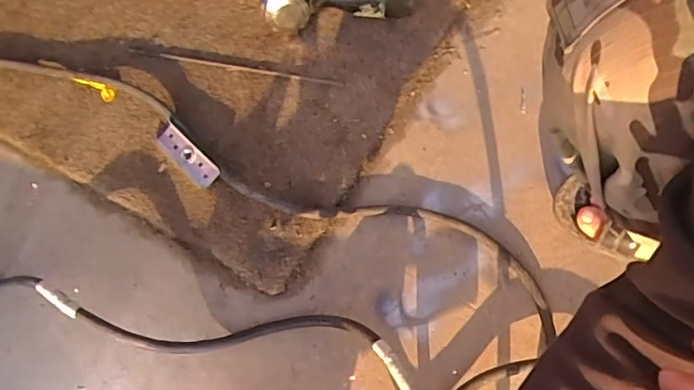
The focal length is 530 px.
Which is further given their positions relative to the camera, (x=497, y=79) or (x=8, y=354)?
(x=497, y=79)

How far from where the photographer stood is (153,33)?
729mm

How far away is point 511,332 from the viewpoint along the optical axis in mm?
550

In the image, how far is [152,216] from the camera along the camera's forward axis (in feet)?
1.990

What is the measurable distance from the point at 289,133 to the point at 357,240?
0.158m

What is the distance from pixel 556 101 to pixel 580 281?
0.337m

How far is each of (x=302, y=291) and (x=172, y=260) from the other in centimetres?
15.0

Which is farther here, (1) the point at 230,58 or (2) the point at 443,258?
(1) the point at 230,58

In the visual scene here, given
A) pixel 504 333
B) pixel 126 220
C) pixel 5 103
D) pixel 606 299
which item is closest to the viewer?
pixel 606 299

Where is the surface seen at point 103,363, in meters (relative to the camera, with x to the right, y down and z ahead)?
(-0.246, 0.170, 0.541)

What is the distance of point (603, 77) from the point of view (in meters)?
0.254

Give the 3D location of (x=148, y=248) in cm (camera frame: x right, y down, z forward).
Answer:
(-22.3, 6.0, 59.8)

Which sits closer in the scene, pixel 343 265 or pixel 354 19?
pixel 343 265

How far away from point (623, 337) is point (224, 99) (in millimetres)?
538

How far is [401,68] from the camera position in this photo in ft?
2.275

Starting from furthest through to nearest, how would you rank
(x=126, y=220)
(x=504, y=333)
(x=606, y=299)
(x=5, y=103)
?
(x=5, y=103) → (x=126, y=220) → (x=504, y=333) → (x=606, y=299)

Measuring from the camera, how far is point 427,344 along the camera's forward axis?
1.787ft

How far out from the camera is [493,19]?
73.4 cm

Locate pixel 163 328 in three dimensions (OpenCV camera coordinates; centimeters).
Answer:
(-19.1, 13.9, 55.6)

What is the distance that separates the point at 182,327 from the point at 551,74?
437mm

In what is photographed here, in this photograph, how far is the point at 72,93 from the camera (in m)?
0.685

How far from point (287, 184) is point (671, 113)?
0.432 m

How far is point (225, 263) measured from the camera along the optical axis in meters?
0.585
